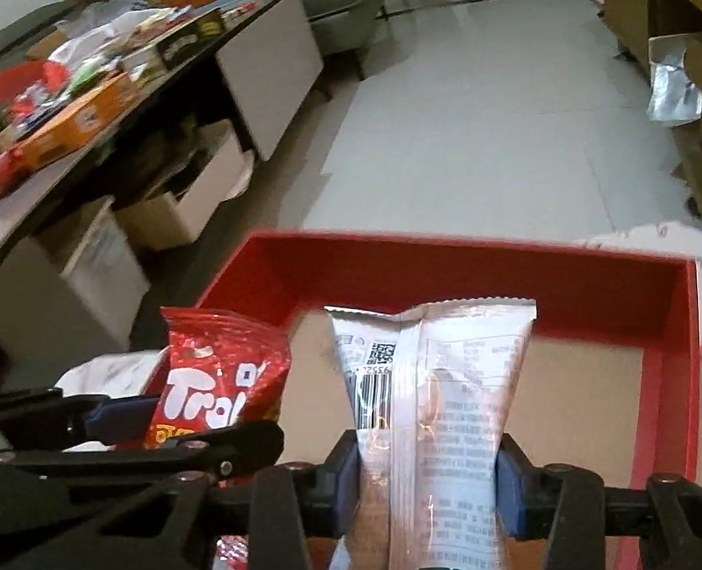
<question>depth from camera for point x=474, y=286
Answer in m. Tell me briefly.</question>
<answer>Point x=474, y=286 sits 0.292 m from the camera.</answer>
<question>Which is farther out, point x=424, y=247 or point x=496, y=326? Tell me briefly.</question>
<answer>In this photo, of point x=424, y=247 and point x=496, y=326, the more distant one is point x=424, y=247.</answer>
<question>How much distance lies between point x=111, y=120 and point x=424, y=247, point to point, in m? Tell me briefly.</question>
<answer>The estimated distance from point x=424, y=247 to point x=111, y=120 is 0.544 m.</answer>
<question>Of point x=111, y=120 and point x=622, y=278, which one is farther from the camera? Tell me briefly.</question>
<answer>Of point x=622, y=278 and point x=111, y=120, the one sitting further away is point x=111, y=120.</answer>
